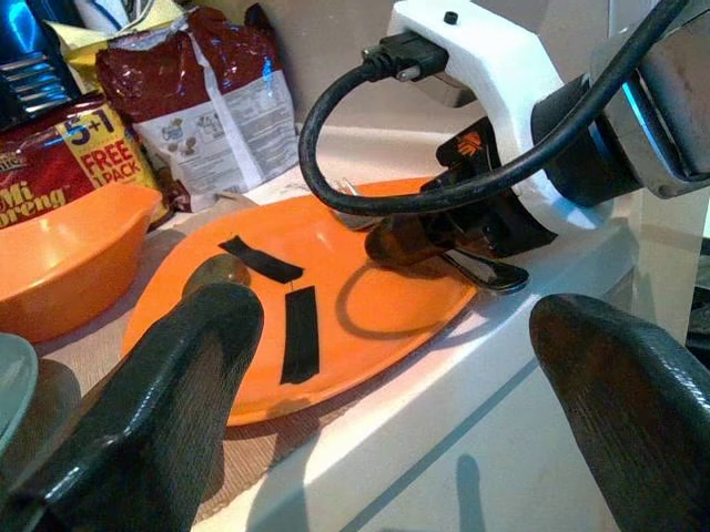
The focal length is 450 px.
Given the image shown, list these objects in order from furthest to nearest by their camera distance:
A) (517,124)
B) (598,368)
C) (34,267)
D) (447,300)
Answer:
(34,267) → (447,300) → (517,124) → (598,368)

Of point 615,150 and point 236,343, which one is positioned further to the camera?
point 615,150

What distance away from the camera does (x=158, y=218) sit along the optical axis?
18.05 inches

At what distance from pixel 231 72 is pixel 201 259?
0.220 metres

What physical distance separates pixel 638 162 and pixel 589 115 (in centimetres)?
2.9

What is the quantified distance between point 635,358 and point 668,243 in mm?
272

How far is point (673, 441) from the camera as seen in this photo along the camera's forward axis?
6.0cm

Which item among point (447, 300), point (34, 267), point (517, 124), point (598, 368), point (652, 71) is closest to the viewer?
point (598, 368)

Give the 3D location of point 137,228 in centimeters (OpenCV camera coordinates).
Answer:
(-14.3, -2.5, 29.1)

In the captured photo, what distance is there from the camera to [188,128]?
0.426 meters

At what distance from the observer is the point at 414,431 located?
183 millimetres

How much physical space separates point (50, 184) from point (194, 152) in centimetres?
12.7

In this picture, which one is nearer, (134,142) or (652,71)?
(652,71)

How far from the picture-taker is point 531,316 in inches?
4.06

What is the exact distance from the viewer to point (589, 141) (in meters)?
0.135

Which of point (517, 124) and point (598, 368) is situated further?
point (517, 124)

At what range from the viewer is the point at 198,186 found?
0.452 m

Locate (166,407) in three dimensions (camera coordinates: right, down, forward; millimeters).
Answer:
(-26, 19, 63)

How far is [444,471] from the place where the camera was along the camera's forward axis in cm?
22.6

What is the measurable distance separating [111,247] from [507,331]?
232 millimetres

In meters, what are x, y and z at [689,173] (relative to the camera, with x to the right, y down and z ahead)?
(0.092, -0.026, 0.125)

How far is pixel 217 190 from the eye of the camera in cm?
45.8

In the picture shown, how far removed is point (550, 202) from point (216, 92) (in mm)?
376
